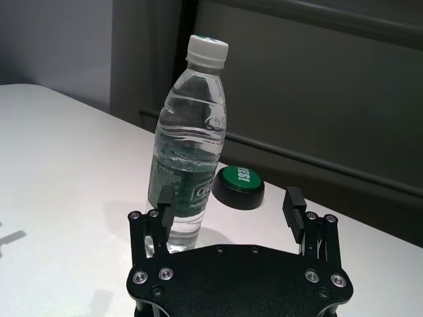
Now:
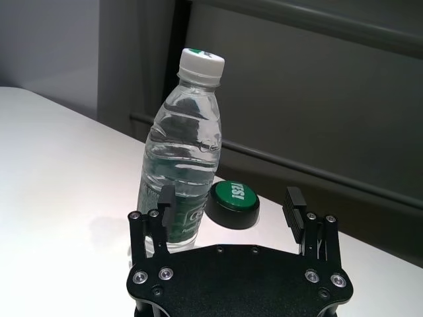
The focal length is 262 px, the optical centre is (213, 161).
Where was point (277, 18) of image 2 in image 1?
[281, 13]
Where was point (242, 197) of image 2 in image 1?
[248, 179]
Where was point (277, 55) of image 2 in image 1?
[281, 50]
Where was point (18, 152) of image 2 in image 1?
[39, 142]
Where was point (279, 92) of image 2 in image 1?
[284, 86]
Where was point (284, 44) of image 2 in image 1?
[288, 39]
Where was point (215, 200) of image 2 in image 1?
[221, 181]
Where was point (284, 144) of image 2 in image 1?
[290, 137]
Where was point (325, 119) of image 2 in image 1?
[330, 111]
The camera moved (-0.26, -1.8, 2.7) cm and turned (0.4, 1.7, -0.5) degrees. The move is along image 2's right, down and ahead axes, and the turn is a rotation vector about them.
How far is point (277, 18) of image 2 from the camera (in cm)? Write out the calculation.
Match in image 1: (281, 13)
Lens distortion: small
With the camera's turn undone = (281, 13) rotated by (-0.4, -1.7, 0.5) degrees = (274, 17)
Parallax in x = 274 - 277 = -3 px, too small to triangulate
Depth by eye ≈ 55.9 cm
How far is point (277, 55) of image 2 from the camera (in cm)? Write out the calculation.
Match in image 1: (281, 50)
Lens distortion: small
With the camera's turn undone = (281, 50) rotated by (-0.4, -1.7, 0.5) degrees = (274, 54)
Parallax in x = 274 - 277 = -3 px, too small to triangulate
Depth by eye ≈ 80.0 cm
